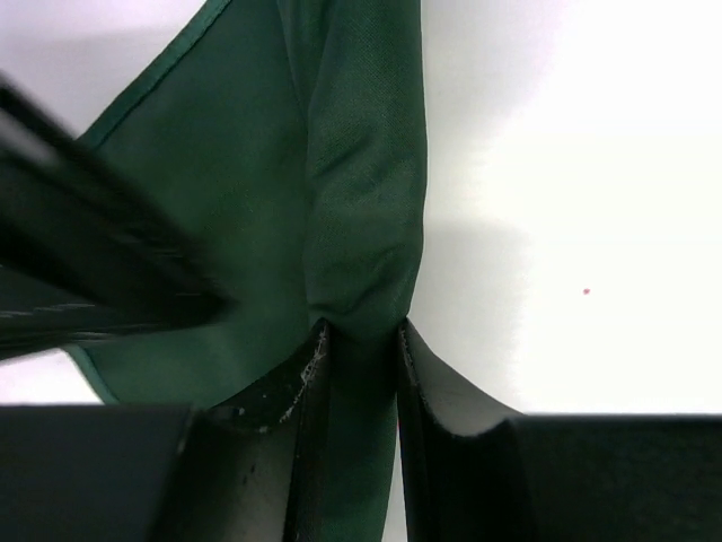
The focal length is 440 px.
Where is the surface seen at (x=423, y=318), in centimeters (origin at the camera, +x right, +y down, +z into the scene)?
(2.0, 1.6, 15.4)

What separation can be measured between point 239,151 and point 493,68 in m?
0.093

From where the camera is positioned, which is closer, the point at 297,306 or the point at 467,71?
the point at 467,71

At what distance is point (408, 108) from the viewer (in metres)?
0.133

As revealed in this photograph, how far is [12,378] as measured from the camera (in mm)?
213

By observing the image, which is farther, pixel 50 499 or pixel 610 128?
pixel 610 128

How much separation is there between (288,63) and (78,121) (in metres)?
0.100

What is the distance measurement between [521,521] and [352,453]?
0.116 m

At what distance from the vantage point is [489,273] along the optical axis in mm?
146

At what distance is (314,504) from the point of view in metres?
0.095

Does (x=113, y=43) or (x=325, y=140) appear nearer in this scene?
(x=325, y=140)

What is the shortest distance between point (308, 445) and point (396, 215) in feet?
0.240

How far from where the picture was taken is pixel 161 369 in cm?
18.3

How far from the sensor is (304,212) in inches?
6.27

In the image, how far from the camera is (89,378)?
0.188 metres

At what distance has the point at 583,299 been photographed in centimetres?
13.9

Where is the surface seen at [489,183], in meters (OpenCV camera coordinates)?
(0.039, -0.029, 0.143)

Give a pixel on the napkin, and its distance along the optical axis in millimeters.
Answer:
(361, 168), 134 millimeters
